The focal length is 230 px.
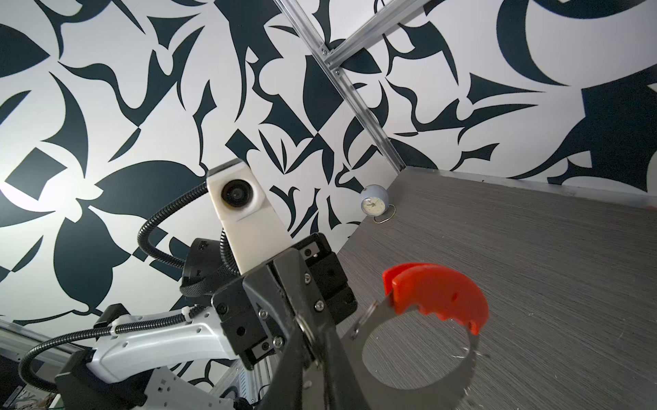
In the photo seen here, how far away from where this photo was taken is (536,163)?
0.457 meters

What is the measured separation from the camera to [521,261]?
1.313ft

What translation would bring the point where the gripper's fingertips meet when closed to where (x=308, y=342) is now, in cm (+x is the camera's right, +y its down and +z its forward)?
(-0.1, 0.7, 1.0)

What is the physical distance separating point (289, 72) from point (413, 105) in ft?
1.156

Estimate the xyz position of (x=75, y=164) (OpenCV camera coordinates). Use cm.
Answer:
(-55.0, -9.4, 53.1)

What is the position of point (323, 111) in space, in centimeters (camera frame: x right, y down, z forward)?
(3.0, -28.1, 71.7)

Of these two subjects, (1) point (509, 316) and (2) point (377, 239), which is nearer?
(1) point (509, 316)

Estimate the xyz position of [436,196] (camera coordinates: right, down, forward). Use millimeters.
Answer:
(331, -27, 619)

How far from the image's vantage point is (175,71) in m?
0.560

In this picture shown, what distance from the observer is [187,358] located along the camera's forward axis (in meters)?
0.292

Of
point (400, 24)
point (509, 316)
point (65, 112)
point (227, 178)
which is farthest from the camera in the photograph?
point (65, 112)

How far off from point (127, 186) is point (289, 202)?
16.61 inches

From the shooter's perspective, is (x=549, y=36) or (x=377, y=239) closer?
(x=549, y=36)

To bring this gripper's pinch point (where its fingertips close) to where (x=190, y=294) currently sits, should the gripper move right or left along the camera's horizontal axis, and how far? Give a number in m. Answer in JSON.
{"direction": "left", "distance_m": 0.123}

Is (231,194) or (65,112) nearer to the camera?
(231,194)

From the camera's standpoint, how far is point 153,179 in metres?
0.594

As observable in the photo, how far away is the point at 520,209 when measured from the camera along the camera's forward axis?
1.480ft

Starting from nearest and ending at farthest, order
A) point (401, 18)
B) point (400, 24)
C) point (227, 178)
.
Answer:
1. point (227, 178)
2. point (401, 18)
3. point (400, 24)

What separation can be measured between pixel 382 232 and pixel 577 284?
1.291 feet

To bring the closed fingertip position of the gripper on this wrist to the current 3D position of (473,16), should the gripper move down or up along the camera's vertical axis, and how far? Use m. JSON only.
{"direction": "up", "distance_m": 0.326}

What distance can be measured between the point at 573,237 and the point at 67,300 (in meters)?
1.086

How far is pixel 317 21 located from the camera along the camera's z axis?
59.5 cm

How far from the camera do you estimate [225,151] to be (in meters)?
0.640

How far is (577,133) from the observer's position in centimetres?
37.0

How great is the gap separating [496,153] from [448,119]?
0.405ft

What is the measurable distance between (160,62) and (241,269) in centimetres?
60.6

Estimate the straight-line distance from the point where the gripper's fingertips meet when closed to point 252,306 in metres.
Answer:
0.090
